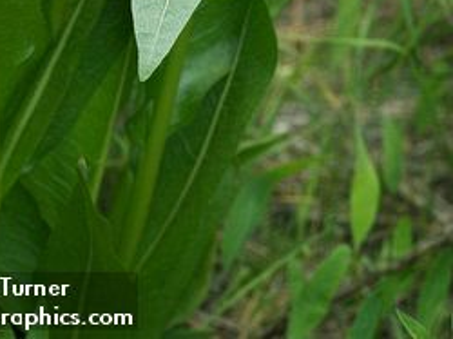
Any idea how wide the flower stalk near (153, 151) is? Roughly is fine. Answer: approx. 7 mm
What's the camera depth reading for the flower stalk near (153, 151)? Roughly is fine. Answer: approx. 875 mm
